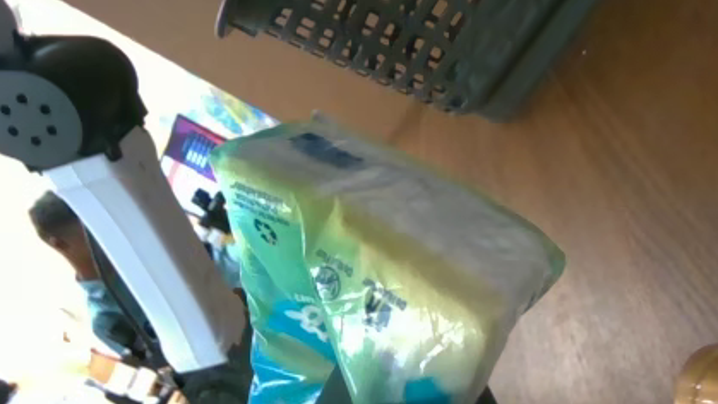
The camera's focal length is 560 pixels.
> Give me the depth of the spot at (667,156). [cm] Roughly is fine.
31 cm
> Along the optical axis, what's the offset from the small green-and-white soft packet at (370,288) to the spot at (28,344)? [cm] Roughly is fine.
333 cm
> How much distance separates the camera from the spot at (362,5)? [cm] Roughly is fine.
47 cm
> Which one is closer to the lens, the spot at (189,367) or the spot at (453,329), in this image?
The spot at (453,329)
> Can you estimate how far the spot at (189,367) is from the small green-and-white soft packet at (370,288)? [cm] Roughly is fine.
45 cm
> From this vantage point, how far off is the spot at (425,146)? [cm] Roughly is fine.
76 cm
> What's the z-distance of the spot at (122,211) from the camera? [cm] Roughly is fine.
41 cm
